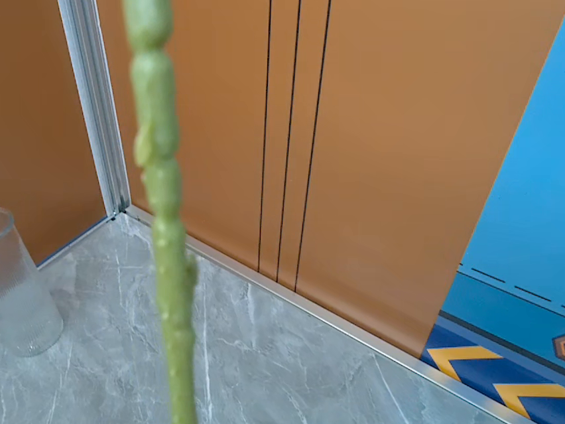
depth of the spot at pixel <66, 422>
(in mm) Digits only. 519
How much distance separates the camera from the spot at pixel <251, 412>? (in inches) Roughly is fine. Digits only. 22
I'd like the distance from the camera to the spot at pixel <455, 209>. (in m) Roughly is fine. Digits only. 0.55
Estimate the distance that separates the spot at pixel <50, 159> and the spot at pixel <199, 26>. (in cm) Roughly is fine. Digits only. 35
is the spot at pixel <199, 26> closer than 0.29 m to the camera Nope.
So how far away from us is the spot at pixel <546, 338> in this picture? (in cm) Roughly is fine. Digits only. 56
